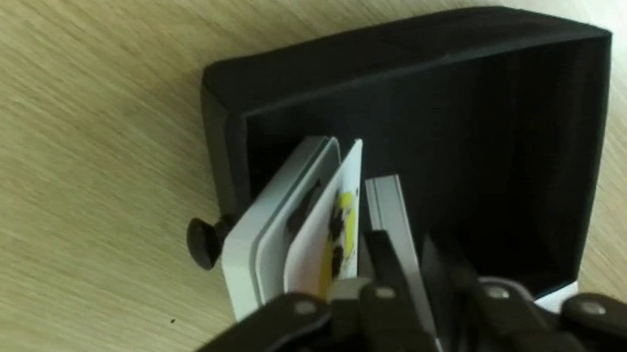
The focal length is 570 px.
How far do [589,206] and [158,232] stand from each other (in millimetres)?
212

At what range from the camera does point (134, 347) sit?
0.300 meters

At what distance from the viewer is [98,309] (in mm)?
284

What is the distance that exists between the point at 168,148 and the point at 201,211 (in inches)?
1.47

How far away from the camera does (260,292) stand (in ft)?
0.595

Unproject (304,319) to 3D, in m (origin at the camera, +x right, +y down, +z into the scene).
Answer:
(-0.002, 0.029, 0.114)

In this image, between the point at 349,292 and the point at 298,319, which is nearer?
the point at 298,319

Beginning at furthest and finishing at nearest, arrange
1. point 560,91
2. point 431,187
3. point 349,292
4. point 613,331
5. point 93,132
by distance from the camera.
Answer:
point 431,187 > point 560,91 > point 93,132 > point 349,292 > point 613,331

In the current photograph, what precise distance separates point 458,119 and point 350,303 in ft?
0.646

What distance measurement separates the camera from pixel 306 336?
112 mm

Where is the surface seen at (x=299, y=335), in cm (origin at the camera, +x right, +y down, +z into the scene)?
(-0.3, 3.2, 11.0)

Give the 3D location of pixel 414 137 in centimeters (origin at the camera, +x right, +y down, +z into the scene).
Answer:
(5.3, -2.0, 30.1)

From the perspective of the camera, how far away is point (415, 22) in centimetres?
26.8

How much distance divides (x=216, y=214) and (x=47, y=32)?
11.1 centimetres

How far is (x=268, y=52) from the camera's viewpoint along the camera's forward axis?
25.7 cm

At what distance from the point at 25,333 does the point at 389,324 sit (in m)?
0.234

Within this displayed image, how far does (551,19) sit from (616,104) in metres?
0.127

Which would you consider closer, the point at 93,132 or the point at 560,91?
the point at 93,132

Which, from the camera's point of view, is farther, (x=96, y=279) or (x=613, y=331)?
(x=96, y=279)

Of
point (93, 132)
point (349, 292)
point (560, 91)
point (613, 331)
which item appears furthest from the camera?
point (560, 91)

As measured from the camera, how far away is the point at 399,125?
0.295 m

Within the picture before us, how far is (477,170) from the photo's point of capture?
32.4cm

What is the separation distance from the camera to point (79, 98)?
9.50 inches
